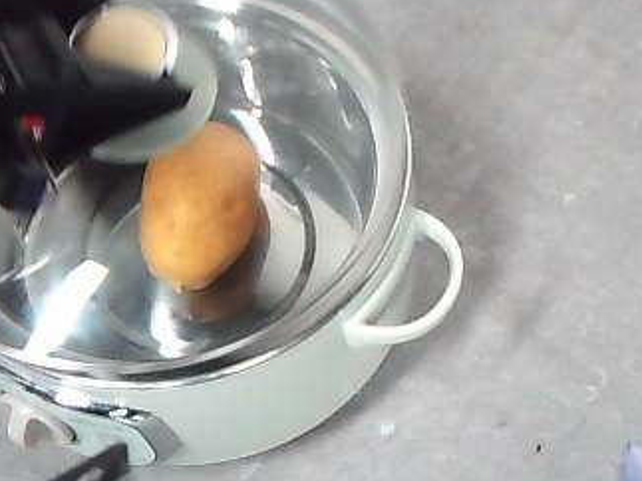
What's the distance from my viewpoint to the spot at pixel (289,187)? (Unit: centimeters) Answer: 52.6 cm
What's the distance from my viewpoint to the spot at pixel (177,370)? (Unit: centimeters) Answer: 38.8 cm
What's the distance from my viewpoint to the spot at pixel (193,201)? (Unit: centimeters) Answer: 45.5 cm
